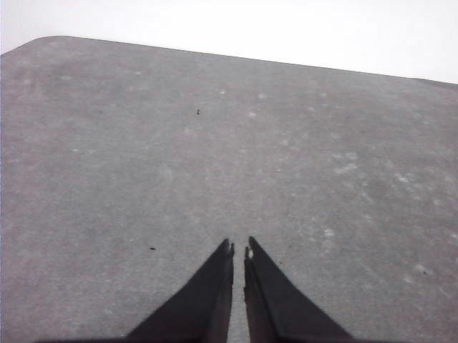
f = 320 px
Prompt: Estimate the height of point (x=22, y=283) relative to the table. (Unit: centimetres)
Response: It's 0.0cm up.

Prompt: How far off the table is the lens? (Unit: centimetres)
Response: The camera is at 20.5cm.

